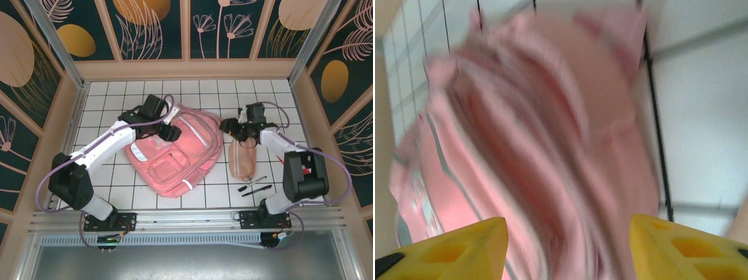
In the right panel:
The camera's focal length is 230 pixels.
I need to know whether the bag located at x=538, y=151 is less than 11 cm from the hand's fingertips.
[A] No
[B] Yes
B
